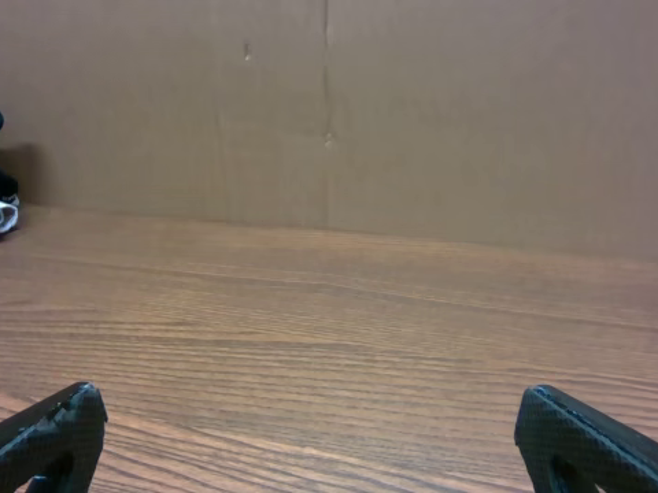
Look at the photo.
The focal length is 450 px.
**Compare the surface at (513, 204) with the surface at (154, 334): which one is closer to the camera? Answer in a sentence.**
Between the surface at (154, 334) and the surface at (513, 204), the nearer to the camera turns out to be the surface at (154, 334).

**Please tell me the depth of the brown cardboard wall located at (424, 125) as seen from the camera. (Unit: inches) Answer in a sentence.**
The camera depth at the brown cardboard wall located at (424, 125) is 22.0 in.

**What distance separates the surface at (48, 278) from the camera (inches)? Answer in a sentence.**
The camera sees the surface at (48, 278) at a depth of 20.0 in.

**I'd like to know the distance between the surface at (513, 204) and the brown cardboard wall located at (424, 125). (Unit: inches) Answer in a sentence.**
The distance of the surface at (513, 204) from the brown cardboard wall located at (424, 125) is about 6.2 in.

